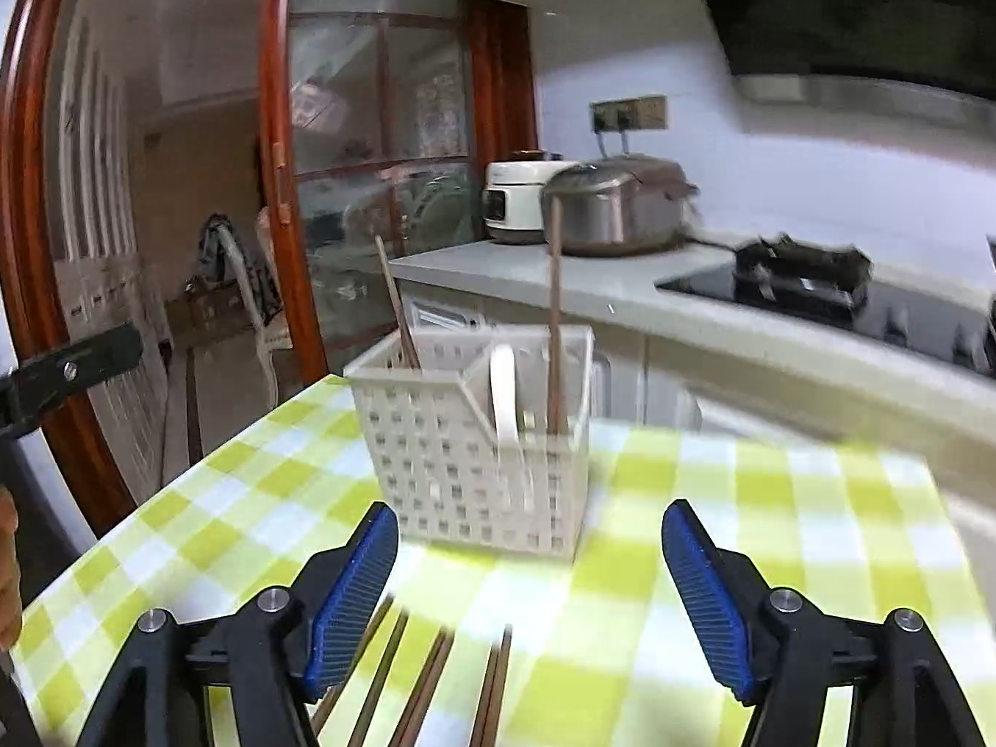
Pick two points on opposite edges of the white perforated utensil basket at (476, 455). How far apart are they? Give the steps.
True span: about 16.1 cm
Edge pixels: (453, 545), (477, 328)
Span in the image = sqrt((477 - 453)^2 + (545 - 328)^2) = 218 px
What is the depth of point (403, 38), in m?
1.03
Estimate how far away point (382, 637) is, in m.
0.26
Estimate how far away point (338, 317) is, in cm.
122.9
